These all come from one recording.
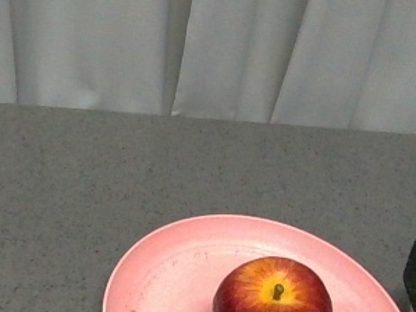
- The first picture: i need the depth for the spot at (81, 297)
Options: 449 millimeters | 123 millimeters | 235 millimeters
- 449 millimeters
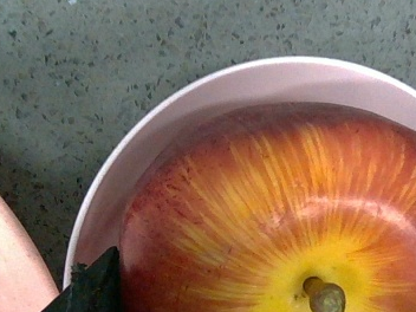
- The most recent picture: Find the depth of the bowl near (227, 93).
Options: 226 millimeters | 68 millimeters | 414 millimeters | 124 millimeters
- 124 millimeters
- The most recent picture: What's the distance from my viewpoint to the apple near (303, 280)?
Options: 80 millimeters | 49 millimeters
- 80 millimeters
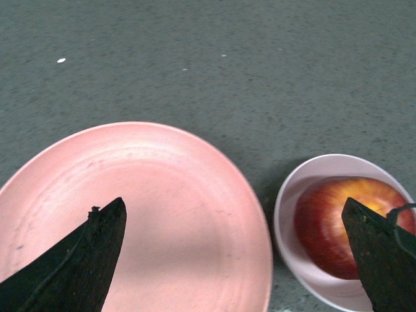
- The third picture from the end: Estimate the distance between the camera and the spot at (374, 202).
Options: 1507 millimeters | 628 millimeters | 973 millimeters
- 628 millimeters
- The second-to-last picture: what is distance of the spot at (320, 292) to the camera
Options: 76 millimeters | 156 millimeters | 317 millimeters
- 76 millimeters
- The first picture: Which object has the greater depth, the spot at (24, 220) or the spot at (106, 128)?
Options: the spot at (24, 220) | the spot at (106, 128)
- the spot at (106, 128)
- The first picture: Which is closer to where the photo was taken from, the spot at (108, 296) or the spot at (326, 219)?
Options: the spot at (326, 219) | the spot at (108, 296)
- the spot at (108, 296)
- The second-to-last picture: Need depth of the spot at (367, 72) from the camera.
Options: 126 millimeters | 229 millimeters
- 126 millimeters
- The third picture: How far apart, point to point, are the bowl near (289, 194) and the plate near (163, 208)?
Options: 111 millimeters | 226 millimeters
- 111 millimeters
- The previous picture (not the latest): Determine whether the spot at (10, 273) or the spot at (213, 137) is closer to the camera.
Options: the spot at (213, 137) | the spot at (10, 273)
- the spot at (213, 137)
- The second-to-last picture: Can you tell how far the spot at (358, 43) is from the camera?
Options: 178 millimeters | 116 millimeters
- 178 millimeters
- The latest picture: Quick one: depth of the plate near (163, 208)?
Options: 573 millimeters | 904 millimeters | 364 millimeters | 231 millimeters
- 231 millimeters
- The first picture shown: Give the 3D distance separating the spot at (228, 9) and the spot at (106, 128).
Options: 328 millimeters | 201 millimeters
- 201 millimeters
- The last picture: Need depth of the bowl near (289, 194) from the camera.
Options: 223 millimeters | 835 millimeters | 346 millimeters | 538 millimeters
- 223 millimeters
